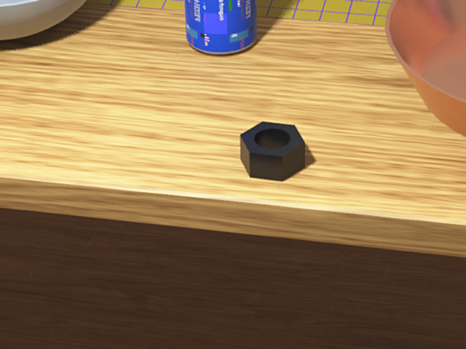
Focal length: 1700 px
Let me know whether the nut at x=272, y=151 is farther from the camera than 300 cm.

No.

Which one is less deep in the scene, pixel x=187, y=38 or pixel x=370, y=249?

pixel x=187, y=38

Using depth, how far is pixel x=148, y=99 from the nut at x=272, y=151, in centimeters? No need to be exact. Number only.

13

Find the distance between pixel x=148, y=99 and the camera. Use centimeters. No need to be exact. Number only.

121

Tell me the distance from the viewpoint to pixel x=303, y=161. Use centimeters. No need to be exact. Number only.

113

